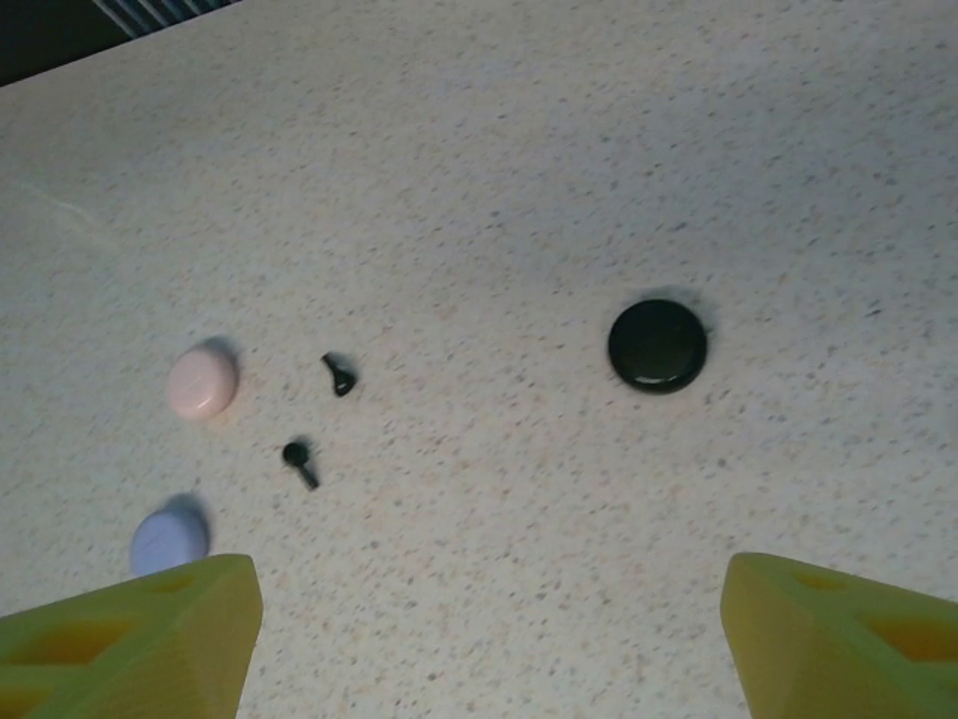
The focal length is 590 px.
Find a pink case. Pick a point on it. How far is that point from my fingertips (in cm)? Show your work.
Where the fingertips would meet: pixel (489, 583), depth ~ 9.3 cm
Pink case: pixel (202, 379), depth ~ 37.4 cm
Ahead = object depth - fingertip depth = 37.4 - 9.3 = 28.1 cm
Right of the fingertips ~ -18.0 cm
Down from the fingertips ~ -2.6 cm
Distance = sqrt(ahead**2 + right**2 + down**2) = sqrt(28.1**2 + (-18.0)**2 + (-2.6)**2) = 33.5 cm
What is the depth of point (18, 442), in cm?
44.1
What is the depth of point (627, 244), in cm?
32.6
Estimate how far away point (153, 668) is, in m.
0.066
